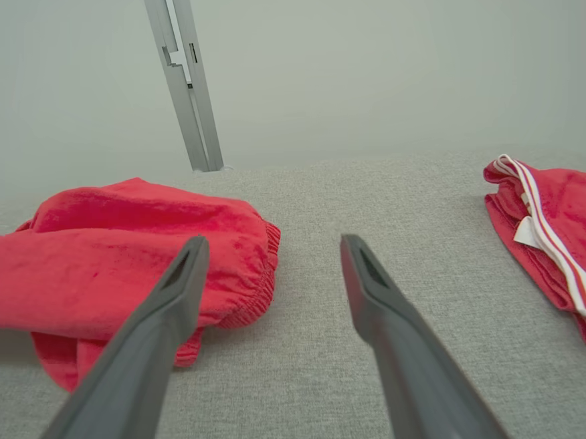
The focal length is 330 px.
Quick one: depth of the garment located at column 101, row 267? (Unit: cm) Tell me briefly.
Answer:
It's 18.3 centimeters away.
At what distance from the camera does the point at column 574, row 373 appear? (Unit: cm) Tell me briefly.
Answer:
The depth is 18.7 centimeters.
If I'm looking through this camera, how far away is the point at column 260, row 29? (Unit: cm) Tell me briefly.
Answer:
60.0 centimeters, roughly.
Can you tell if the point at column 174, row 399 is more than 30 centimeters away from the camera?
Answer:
no
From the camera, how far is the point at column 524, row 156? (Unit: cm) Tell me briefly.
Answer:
About 41.6 centimeters from the camera.
